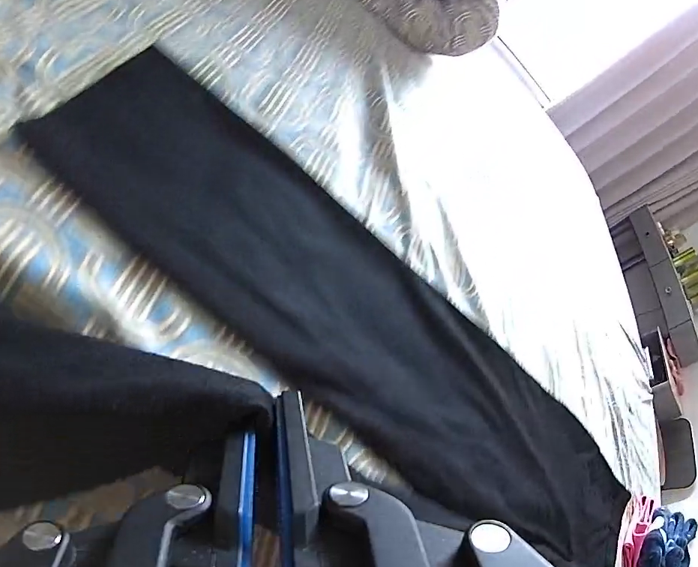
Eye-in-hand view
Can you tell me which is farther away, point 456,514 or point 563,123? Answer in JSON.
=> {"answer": "point 563,123"}
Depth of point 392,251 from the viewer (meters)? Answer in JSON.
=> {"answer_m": 0.39}
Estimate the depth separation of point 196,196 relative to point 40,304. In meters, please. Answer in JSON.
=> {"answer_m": 0.09}
